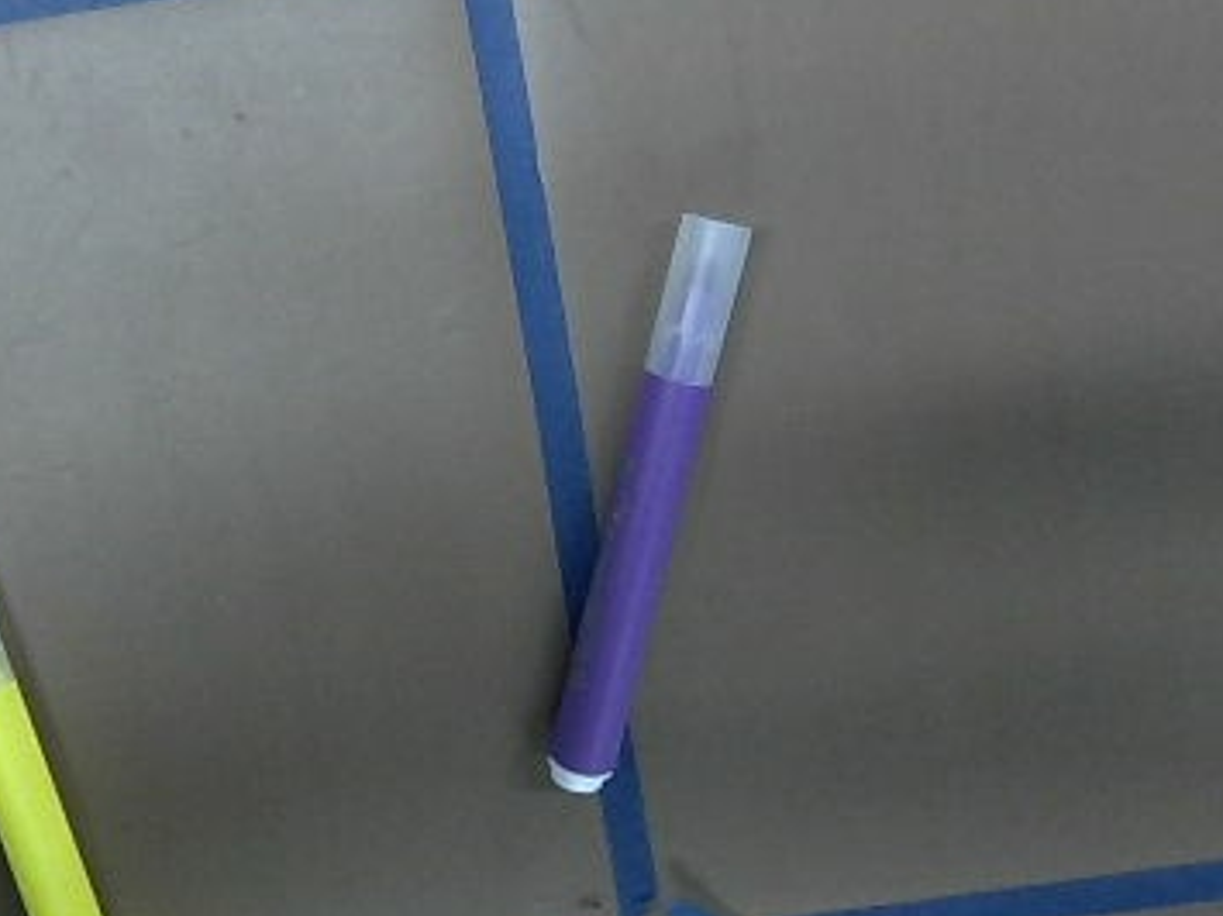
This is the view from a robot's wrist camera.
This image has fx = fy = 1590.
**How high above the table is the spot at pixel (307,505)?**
It's 0 millimeters up.

